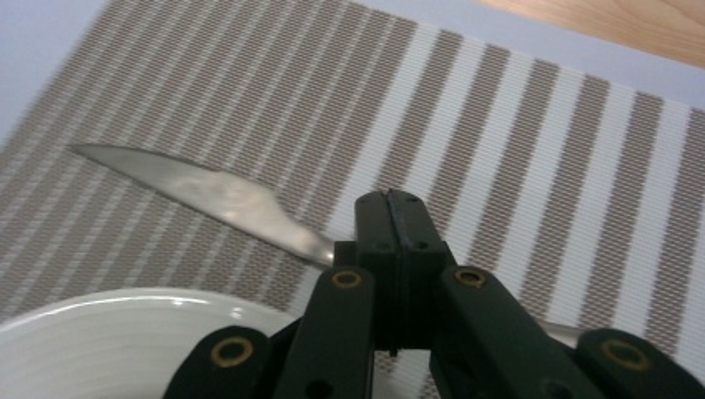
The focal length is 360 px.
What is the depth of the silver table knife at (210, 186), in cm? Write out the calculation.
Physical size ≈ 1.8 cm
Edges: (199, 210), (217, 171)
Size in the image = sqrt((217 - 199)^2 + (210 - 171)^2) = 43 px
Distance = focal length * physical size / size in the image = 360 * 1.8 / 43 = 15.1 cm
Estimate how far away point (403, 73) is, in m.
0.166
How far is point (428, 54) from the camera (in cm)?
16.9
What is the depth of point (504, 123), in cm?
15.7
